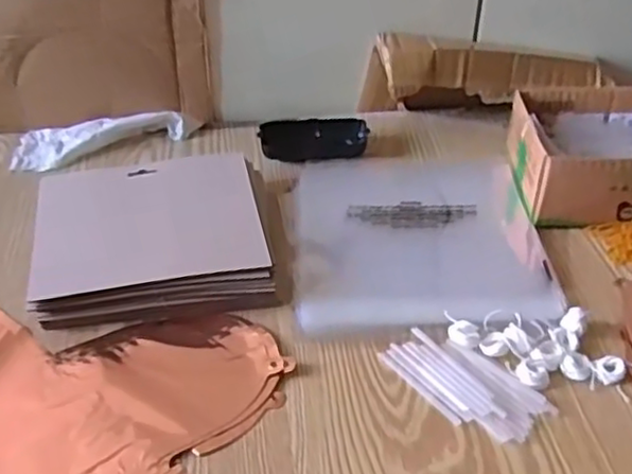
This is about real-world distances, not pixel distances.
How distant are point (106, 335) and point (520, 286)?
1.097ft

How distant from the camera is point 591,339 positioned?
0.555 meters

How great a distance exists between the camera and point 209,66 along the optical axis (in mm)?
775

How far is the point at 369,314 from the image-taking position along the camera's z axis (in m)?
0.564

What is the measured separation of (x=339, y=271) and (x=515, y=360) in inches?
6.24

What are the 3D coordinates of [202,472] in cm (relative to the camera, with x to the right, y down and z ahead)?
(-7.6, 15.6, 45.4)

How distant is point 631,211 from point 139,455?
18.17 inches

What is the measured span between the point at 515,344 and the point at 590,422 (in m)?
0.071

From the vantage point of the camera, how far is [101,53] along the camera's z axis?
2.500ft

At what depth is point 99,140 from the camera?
2.490ft

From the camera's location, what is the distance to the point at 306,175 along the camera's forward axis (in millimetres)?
716

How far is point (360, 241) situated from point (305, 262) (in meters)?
0.055

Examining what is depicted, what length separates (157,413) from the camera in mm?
487

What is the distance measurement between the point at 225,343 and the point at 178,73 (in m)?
0.365

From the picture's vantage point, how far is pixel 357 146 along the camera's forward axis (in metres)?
0.752

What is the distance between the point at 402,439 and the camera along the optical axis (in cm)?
47.6

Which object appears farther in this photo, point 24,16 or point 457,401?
point 24,16

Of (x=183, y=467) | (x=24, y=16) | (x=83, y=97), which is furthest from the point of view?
(x=83, y=97)

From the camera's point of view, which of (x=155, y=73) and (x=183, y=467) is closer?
(x=183, y=467)

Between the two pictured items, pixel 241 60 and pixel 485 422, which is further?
pixel 241 60

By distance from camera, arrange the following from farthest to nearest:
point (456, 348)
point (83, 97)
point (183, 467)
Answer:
point (83, 97) > point (456, 348) > point (183, 467)

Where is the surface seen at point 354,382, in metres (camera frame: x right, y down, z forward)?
(0.028, 0.106, 0.515)

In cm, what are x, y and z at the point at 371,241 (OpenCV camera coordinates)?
(4.8, 0.4, 63.3)
